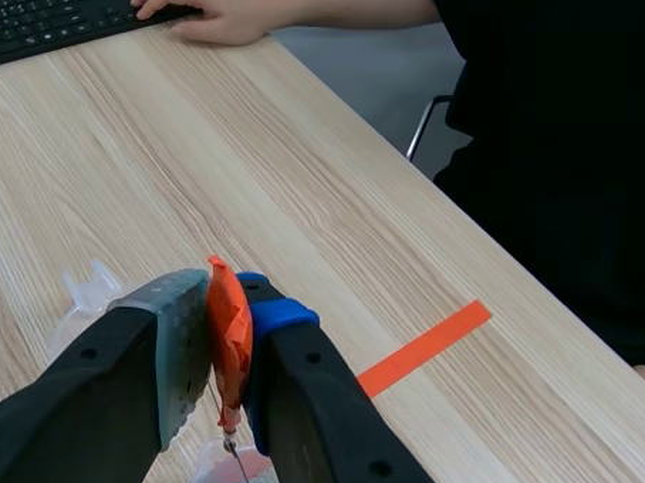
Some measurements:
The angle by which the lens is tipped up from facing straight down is 39°.
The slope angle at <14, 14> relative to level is 1°.
